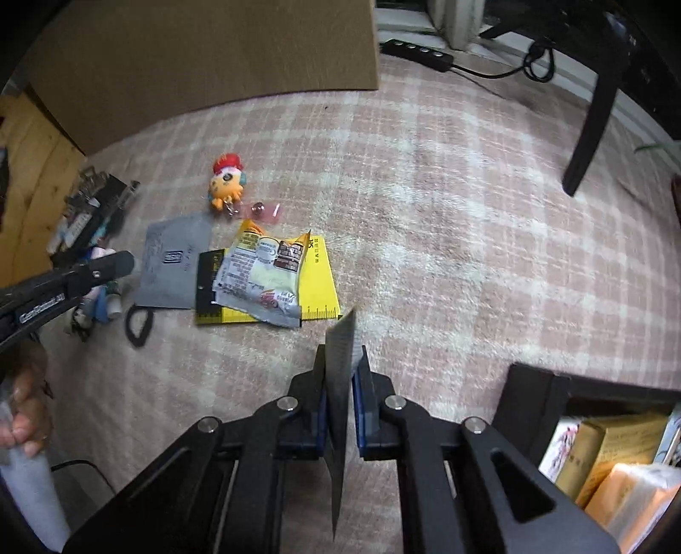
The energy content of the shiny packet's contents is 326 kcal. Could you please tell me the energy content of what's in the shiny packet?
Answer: 326 kcal
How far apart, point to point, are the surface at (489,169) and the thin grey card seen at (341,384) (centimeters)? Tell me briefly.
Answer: About 17.2 centimeters.
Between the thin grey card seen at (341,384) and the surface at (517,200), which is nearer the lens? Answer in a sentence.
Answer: Pretty sure it's the thin grey card seen at (341,384).
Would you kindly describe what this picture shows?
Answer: A black two-fingered gripper holds a thin, flat item above a checked cloth, with a snack-like packet, a small colourful figure, a grey pouch and other small items to the left, and an open black box at the lower right.
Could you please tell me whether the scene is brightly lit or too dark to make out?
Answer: Fairly bright and clear
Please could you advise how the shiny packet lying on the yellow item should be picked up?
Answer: Gently, by its edge, without crushing it
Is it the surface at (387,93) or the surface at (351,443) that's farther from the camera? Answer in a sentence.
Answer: My answer is the surface at (387,93).
